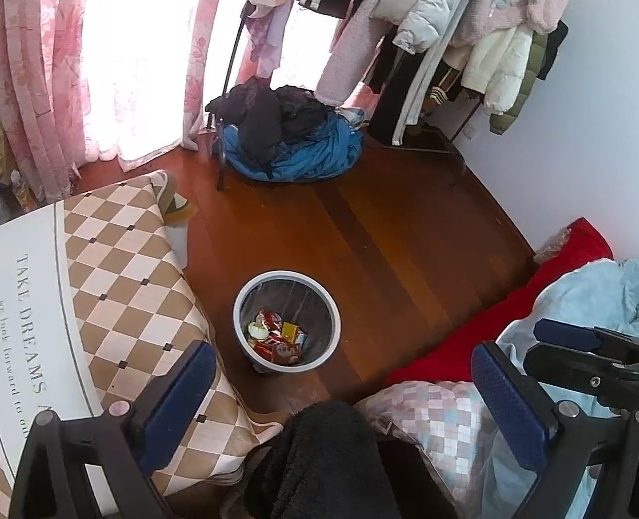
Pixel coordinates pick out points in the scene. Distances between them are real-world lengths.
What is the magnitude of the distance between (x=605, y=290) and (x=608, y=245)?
0.777m

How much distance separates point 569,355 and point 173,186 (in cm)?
75.8

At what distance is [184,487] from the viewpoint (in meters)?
0.320

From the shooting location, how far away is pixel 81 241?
447mm

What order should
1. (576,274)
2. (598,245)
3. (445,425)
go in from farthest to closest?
(598,245) > (576,274) > (445,425)

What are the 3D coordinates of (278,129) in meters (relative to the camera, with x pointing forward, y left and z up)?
(1.042, 0.152, 0.463)

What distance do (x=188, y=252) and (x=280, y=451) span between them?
0.747 meters

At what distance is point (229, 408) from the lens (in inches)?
15.99

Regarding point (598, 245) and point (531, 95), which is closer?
point (598, 245)

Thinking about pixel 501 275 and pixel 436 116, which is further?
pixel 436 116

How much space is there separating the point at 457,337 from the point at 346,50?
1.020m

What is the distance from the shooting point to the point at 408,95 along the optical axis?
1.002m

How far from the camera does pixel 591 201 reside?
1.148m

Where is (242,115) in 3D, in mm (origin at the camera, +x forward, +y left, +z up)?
(1059, 297, 536)

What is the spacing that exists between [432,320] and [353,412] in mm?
785

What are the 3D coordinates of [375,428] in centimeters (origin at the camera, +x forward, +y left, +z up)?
(56.6, -10.9, -34.7)

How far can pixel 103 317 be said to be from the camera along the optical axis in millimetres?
402

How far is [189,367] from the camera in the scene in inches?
3.69

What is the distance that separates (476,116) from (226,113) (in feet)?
4.538

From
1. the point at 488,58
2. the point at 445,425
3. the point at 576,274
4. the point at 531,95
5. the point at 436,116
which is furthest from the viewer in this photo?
the point at 436,116

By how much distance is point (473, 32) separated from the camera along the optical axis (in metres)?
0.845

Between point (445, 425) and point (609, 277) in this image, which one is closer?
point (445, 425)

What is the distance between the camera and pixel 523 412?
0.217 feet
